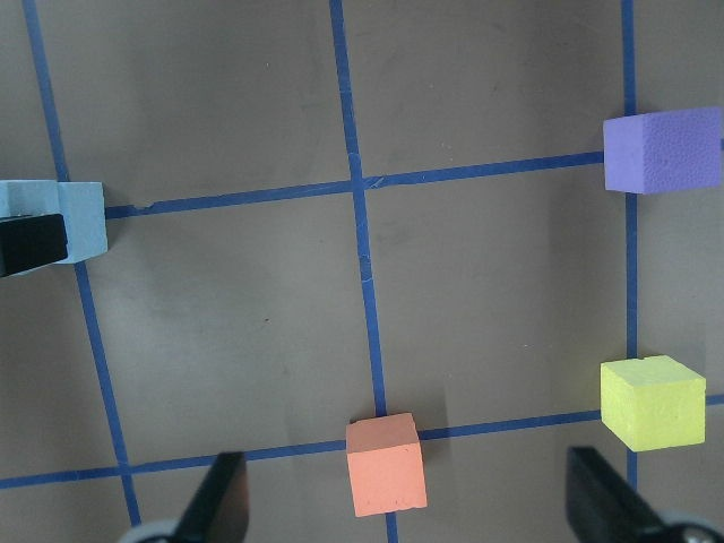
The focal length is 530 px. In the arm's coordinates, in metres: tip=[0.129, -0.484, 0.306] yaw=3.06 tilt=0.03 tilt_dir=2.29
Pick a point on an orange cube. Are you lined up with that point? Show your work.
Orange cube: at (382, 446)
Spot straight below the gripper: (372, 291)
Offset right in the picture ≈ 0.005 m
Offset up in the picture ≈ -0.123 m
Picture right, in the arm's axes = (cos(yaw), sin(yaw)) = (cos(3.06), sin(3.06)) = (-0.997, 0.082)
Picture up, in the arm's axes = (-sin(yaw), cos(yaw)) = (-0.082, -0.997)
Move = offset right × picture right + offset up × picture up = 0.005 × (-0.997, 0.082) + (-0.123) × (-0.082, -0.997) = (0.005, 0.123) m
Goal = tip + move = (0.129, -0.484) + (0.005, 0.123) = (0.134, -0.361) m
Distance to move = √(0.005² + 0.123²) = 0.123 m
Lined up (within 0.02 m)? 0.123 ≥ 0.02, so no
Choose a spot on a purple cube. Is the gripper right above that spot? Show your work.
Purple cube: at (668, 152)
Spot straight below the gripper: (372, 291)
Offset right in the picture ≈ 0.221 m
Offset up in the picture ≈ 0.110 m
Picture right, in the arm's axes = (cos(yaw), sin(yaw)) = (cos(3.06), sin(3.06)) = (-0.997, 0.082)
Picture up, in the arm's axes = (-sin(yaw), cos(yaw)) = (-0.082, -0.997)
Move = offset right × picture right + offset up × picture up = 0.221 × (-0.997, 0.082) + 0.110 × (-0.082, -0.997) = (-0.229, -0.092) m
Goal = tip + move = (0.129, -0.484) + (-0.229, -0.092) = (-0.100, -0.576) m
Distance to move = √((-0.229)² + (-0.092)²) = 0.247 m
Lined up (within 0.02 m)? 0.247 ≥ 0.02, so no
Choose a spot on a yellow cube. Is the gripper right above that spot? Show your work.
Yellow cube: at (652, 396)
Spot straight below the gripper: (372, 291)
Offset right in the picture ≈ 0.228 m
Offset up in the picture ≈ -0.086 m
Picture right, in the arm's axes = (cos(yaw), sin(yaw)) = (cos(3.06), sin(3.06)) = (-0.997, 0.082)
Picture up, in the arm's axes = (-sin(yaw), cos(yaw)) = (-0.082, -0.997)
Move = offset right × picture right + offset up × picture up = 0.228 × (-0.997, 0.082) + (-0.086) × (-0.082, -0.997) = (-0.220, 0.104) m
Goal = tip + move = (0.129, -0.484) + (-0.220, 0.104) = (-0.091, -0.380) m
Distance to move = √((-0.220)² + 0.104²) = 0.243 m
Lined up (within 0.02 m)? 0.243 ≥ 0.02, so no
